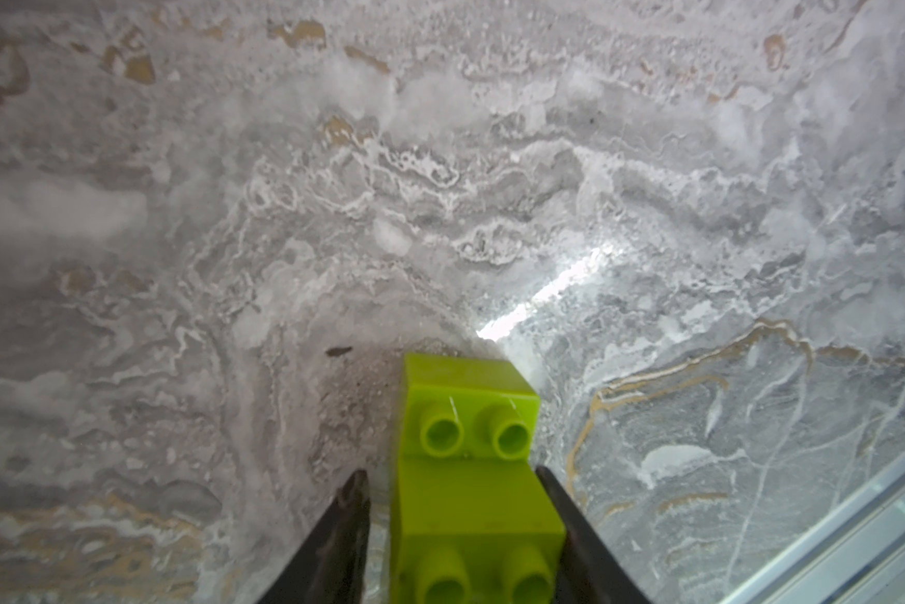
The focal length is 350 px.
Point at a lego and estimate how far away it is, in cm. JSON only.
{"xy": [478, 533], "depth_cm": 6.4}
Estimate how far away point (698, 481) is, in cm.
12.5
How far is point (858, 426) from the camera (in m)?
0.135
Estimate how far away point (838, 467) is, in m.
0.138
